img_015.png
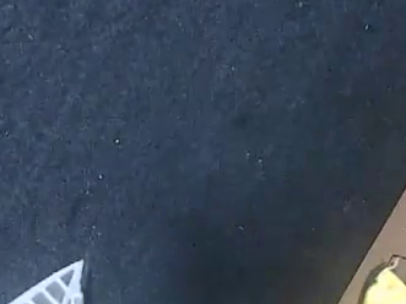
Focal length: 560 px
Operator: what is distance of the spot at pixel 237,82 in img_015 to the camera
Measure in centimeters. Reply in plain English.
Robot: About 18.7 cm.
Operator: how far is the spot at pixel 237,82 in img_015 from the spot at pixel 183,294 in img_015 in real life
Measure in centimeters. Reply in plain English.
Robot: That's roughly 7.2 cm.
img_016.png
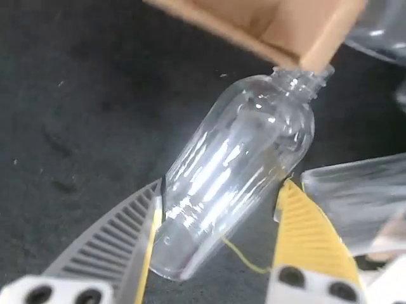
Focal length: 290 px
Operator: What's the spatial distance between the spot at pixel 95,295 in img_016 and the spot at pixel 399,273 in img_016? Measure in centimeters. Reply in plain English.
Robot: My estimate is 17.8 cm.
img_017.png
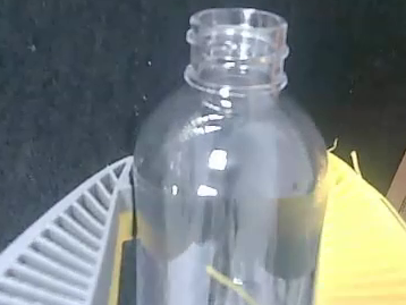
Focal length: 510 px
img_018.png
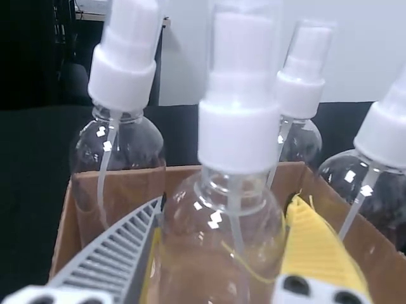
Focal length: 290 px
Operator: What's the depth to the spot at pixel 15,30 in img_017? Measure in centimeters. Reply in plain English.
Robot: It's about 17.7 cm away.
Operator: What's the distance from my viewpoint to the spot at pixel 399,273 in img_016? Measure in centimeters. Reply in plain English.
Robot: Somewhere near 16.8 cm.
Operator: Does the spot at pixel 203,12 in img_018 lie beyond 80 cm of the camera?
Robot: Yes.
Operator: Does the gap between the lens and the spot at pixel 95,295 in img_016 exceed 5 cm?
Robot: Yes.
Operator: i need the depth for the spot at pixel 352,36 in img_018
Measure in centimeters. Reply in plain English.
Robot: 78.8 cm from the camera.
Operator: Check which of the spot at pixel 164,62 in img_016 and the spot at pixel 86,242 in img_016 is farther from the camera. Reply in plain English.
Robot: That would be the spot at pixel 164,62 in img_016.
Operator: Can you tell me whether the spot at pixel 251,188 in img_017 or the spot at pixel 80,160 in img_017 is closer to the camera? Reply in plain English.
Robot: The spot at pixel 251,188 in img_017 is closer.
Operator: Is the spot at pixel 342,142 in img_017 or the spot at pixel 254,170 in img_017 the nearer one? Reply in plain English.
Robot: That would be the spot at pixel 254,170 in img_017.
